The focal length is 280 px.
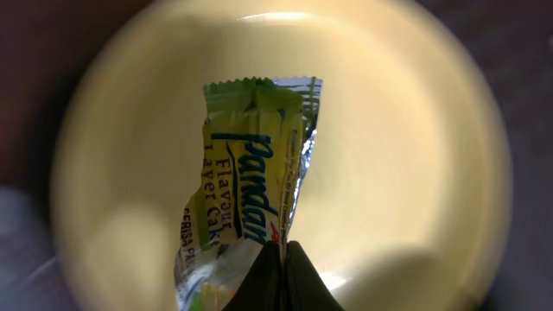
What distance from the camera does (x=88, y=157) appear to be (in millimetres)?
130

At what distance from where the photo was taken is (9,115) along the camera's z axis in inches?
4.97

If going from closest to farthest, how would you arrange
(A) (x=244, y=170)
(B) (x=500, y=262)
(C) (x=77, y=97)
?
(A) (x=244, y=170) < (C) (x=77, y=97) < (B) (x=500, y=262)

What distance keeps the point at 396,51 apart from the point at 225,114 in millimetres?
91

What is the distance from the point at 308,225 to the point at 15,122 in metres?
0.144

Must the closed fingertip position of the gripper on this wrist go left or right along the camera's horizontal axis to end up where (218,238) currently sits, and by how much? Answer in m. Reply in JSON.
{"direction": "left", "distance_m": 0.022}

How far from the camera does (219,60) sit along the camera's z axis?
132mm

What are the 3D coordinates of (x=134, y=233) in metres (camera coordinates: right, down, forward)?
(-0.069, 0.037, 0.133)

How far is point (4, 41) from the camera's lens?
0.124m

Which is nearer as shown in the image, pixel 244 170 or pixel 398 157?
pixel 244 170

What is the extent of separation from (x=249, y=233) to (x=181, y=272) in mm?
34

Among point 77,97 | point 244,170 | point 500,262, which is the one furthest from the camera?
point 500,262

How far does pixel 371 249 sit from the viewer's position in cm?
14.1

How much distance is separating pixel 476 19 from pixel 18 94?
8.70 inches

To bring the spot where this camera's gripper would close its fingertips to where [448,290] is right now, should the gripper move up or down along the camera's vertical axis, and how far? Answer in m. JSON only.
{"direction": "down", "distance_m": 0.038}

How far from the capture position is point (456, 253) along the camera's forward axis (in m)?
0.147

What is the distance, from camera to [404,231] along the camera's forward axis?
142 millimetres

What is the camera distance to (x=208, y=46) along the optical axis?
131 millimetres

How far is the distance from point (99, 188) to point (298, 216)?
95 millimetres

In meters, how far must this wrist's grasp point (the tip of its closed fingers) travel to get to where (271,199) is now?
0.019

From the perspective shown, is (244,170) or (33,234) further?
(33,234)

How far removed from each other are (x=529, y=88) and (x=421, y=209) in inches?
3.32

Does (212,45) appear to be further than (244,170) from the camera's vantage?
Yes

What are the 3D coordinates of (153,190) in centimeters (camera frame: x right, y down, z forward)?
(-6.0, 1.6, 13.3)

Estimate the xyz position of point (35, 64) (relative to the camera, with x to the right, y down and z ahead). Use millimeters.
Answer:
(-110, -42, 126)

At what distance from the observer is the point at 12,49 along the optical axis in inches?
4.91

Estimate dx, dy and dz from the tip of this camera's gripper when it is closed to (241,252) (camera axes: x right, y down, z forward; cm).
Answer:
(-1.3, 0.1, 0.7)
